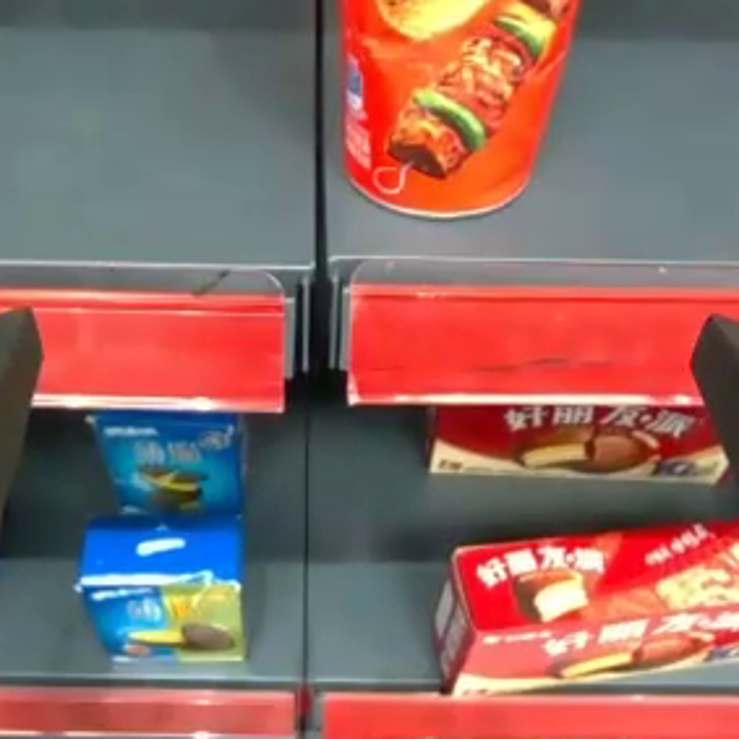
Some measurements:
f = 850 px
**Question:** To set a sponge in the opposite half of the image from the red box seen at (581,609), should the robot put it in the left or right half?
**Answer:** Left

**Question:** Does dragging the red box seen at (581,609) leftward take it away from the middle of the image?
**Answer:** No

